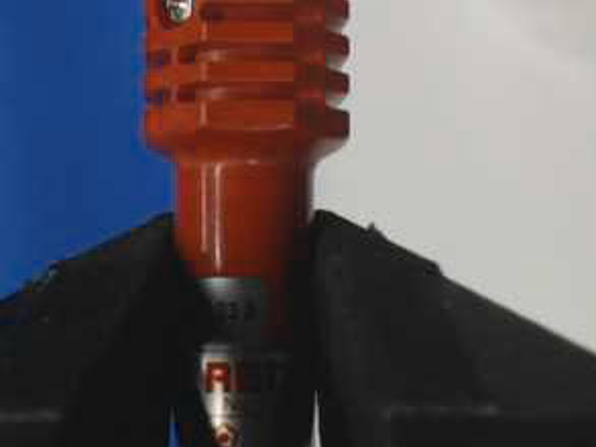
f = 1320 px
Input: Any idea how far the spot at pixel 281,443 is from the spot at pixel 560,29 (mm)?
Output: approx. 193 mm
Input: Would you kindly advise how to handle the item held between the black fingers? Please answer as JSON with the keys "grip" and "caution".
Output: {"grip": "Hold it firmly but gently by the smooth plastic body", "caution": "Treat the ends as possibly hot or sharp until checked, and avoid scraping the label"}
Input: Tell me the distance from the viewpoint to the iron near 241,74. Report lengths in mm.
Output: approx. 145 mm
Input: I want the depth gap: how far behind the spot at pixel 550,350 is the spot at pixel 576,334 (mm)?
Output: approx. 196 mm
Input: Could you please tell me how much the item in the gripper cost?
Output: I can't tell from the photo.
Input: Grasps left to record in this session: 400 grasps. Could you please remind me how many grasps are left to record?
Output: 400 grasps.
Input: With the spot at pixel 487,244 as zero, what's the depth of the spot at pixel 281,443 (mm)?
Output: approx. -155 mm
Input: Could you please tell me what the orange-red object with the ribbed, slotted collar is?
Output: It looks like the plastic body of a hand tool, possibly a soldering iron, with a silver label on it.
